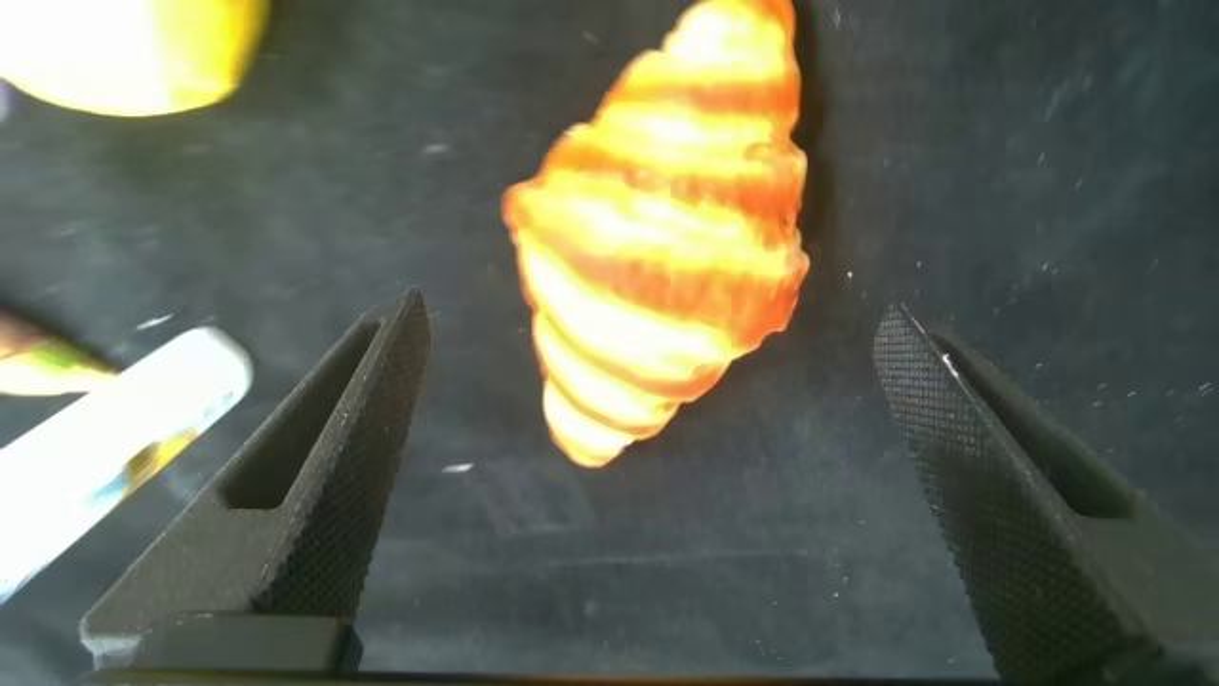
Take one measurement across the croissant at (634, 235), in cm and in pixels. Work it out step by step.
Real span ≈ 7.4 cm
Edges: (515, 245), (796, 222)
Apparent span = sqrt((796 - 515)^2 + (245 - 222)^2) = 282 px
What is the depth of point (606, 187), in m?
0.149
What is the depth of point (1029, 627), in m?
0.078
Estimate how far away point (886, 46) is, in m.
0.154
